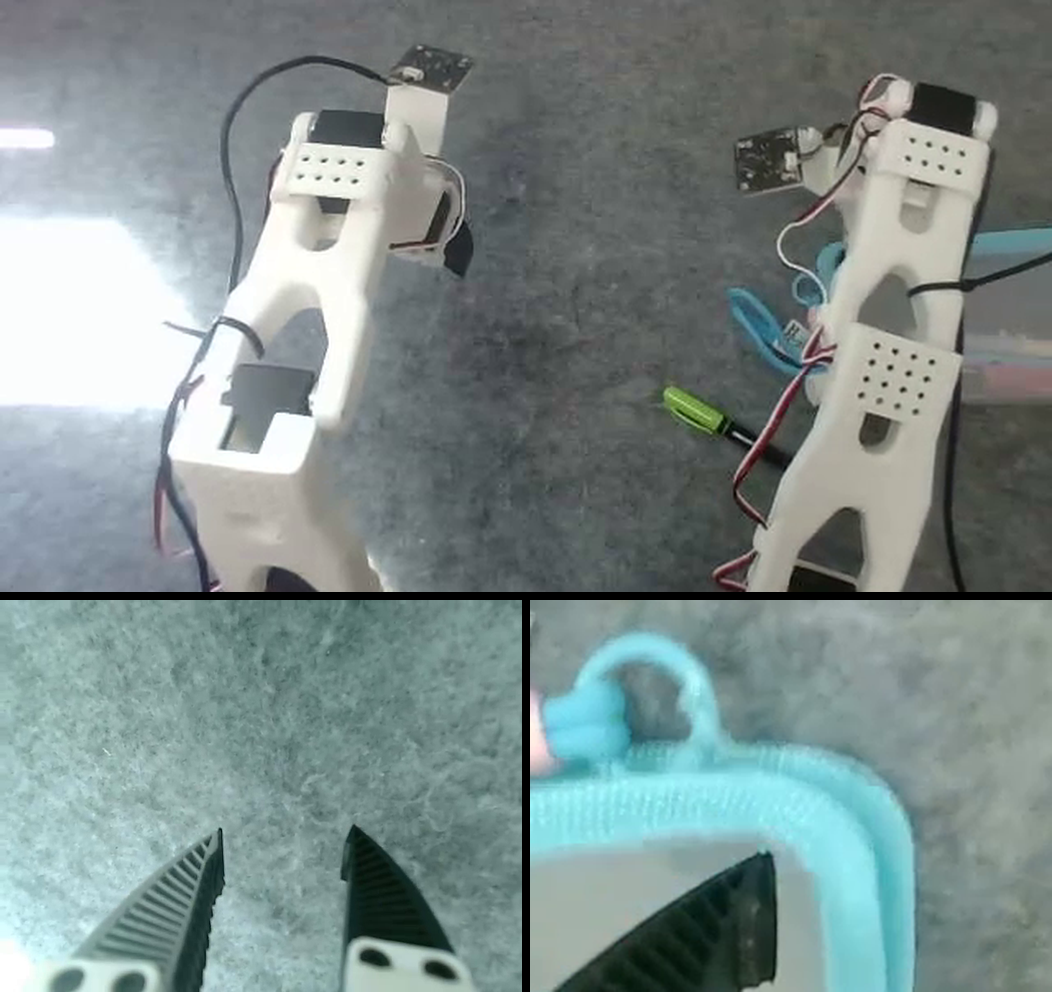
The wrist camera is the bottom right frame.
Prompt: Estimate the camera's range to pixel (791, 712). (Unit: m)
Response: Roughly 0.123 metres from the viewpoint.

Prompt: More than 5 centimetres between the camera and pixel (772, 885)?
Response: yes

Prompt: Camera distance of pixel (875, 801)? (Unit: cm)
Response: I'd estimate 12.8 centimetres.

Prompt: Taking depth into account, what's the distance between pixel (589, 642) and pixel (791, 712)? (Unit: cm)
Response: It comes to 3.1 centimetres.

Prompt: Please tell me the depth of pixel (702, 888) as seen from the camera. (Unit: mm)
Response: Depth: 121 millimetres.

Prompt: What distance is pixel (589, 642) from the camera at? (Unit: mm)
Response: About 119 millimetres.

